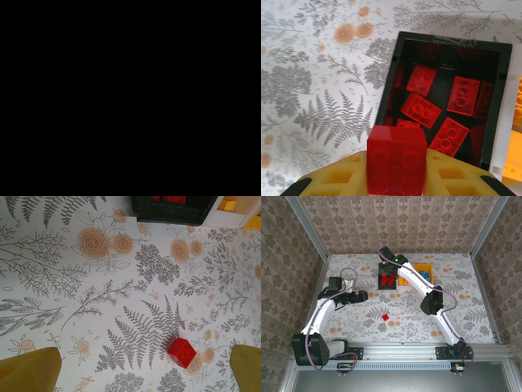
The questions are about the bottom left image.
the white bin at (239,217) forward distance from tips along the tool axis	27.3 cm.
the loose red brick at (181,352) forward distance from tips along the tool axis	12.0 cm.
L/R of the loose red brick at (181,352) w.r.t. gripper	Right.
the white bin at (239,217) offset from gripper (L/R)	Right by 17.8 cm.
